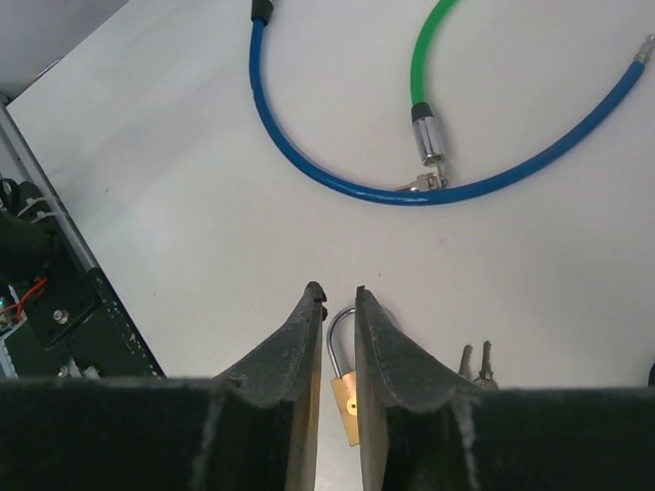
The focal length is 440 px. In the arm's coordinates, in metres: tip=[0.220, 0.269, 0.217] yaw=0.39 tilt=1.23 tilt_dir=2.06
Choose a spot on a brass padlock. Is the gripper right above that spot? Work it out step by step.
Brass padlock: at (345, 381)
Spot straight below the gripper: (415, 352)
Error right in the picture ~ -0.052 m
Error up in the picture ~ -0.022 m
Picture right, in the arm's axes = (cos(yaw), sin(yaw)) = (cos(0.39), sin(0.39)) = (0.925, 0.380)
Picture up, in the arm's axes = (-sin(yaw), cos(yaw)) = (-0.380, 0.925)
Move = error right * picture right + error up * picture up = -0.052 * (0.925, 0.380) + (-0.022) * (-0.380, 0.925) = (-0.040, -0.040) m
Goal = tip + move = (0.220, 0.269) + (-0.040, -0.040) = (0.180, 0.229) m
Distance to move = sqrt((-0.040)**2 + (-0.040)**2) = 0.057 m
Lined up (within 0.02 m)? 0.057 >= 0.02, so no
